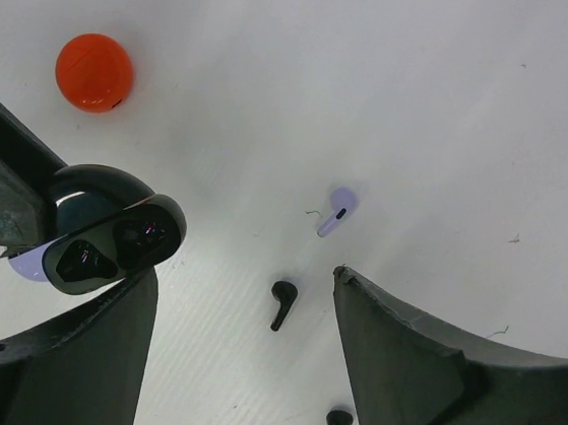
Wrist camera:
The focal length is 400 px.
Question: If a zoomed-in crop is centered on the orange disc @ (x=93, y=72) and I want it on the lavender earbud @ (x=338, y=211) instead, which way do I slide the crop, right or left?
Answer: right

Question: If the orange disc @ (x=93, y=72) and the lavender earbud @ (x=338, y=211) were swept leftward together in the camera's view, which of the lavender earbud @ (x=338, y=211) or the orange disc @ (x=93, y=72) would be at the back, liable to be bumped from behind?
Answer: the lavender earbud

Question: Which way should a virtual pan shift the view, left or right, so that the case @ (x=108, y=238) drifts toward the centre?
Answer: left

